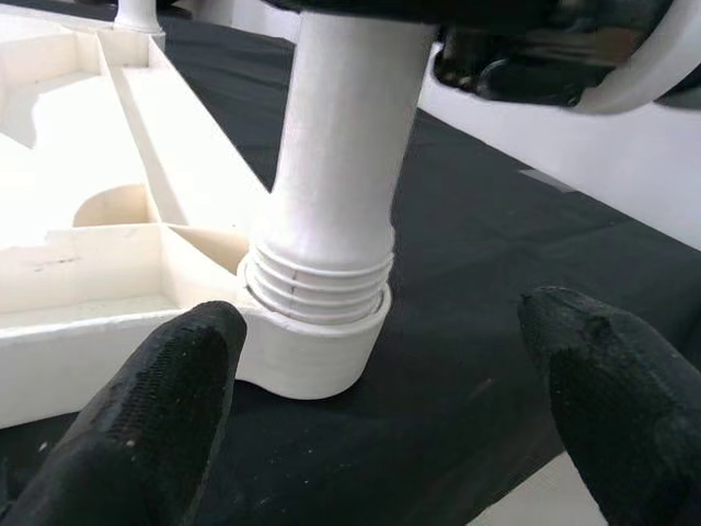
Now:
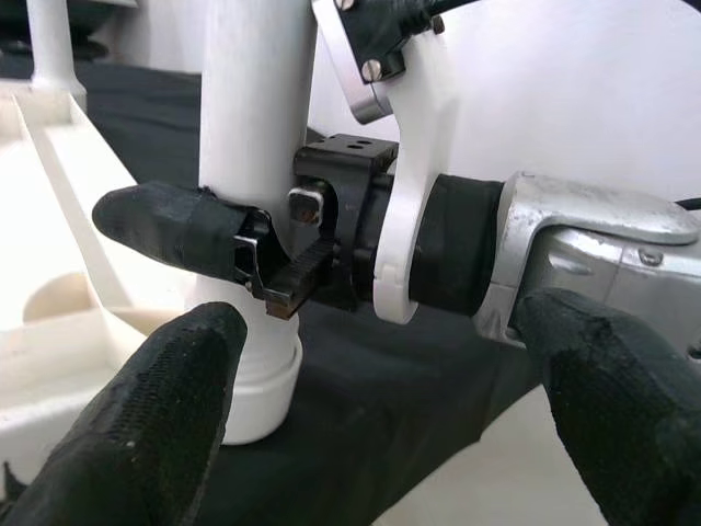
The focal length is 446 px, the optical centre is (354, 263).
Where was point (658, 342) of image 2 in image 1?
on the gripper
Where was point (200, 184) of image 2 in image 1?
moved
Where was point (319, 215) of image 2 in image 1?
moved
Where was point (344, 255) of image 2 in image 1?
moved
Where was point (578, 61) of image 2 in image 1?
out of view
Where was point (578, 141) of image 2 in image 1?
out of view
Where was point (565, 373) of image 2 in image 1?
on the gripper
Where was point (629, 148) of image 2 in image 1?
out of view
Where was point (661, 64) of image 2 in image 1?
out of view
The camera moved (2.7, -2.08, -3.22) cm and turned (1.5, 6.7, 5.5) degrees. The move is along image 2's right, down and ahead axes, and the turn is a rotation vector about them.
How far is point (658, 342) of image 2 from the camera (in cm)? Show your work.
In image 1: it moves with the camera, so can't triangulate
Depth ≈ 7.1 cm
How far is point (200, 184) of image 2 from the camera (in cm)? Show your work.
In image 1: it moved, so can't triangulate
Depth ≈ 16.0 cm
